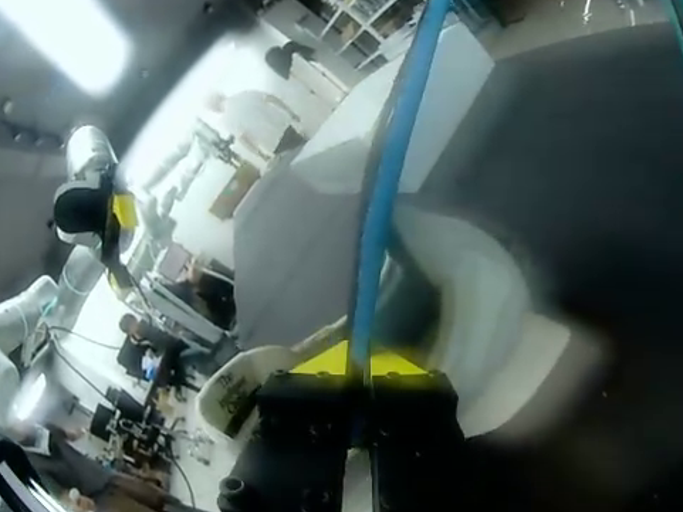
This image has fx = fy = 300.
1. I'm trying to figure out if the point at (301, 67) or the point at (517, 124) is closer to the camera. Which? Use a full sentence.
Of the point at (301, 67) and the point at (517, 124), nearest the camera position is the point at (517, 124).
2. How far off is the point at (493, 155) from whoever took this picture? Use a full sentence.
The range from the camera to the point at (493, 155) is 0.272 meters.
3. how far between the point at (357, 112) and the point at (493, 155)
Use a full sentence.
From the point at (357, 112) to the point at (493, 155) it is 0.241 meters.
4. Seen from the camera, which is farther off, the point at (587, 175) or the point at (357, 112)? Use a full sentence.
Comparing the point at (587, 175) with the point at (357, 112), the object at greater depth is the point at (357, 112).
5. which is deeper the point at (548, 57) or the point at (550, 440)
Use a full sentence.
Comparing the point at (548, 57) with the point at (550, 440), the object at greater depth is the point at (548, 57).
6. Quick check: how far is the point at (550, 440) from the point at (517, 124)? Use a full sentence.
The distance of the point at (550, 440) from the point at (517, 124) is about 0.300 meters.
7. If you stretched a string from the point at (587, 175) straight to the point at (301, 67), how long would it be? Use a full sentence.
The distance separating the point at (587, 175) and the point at (301, 67) is roughly 5.034 meters.
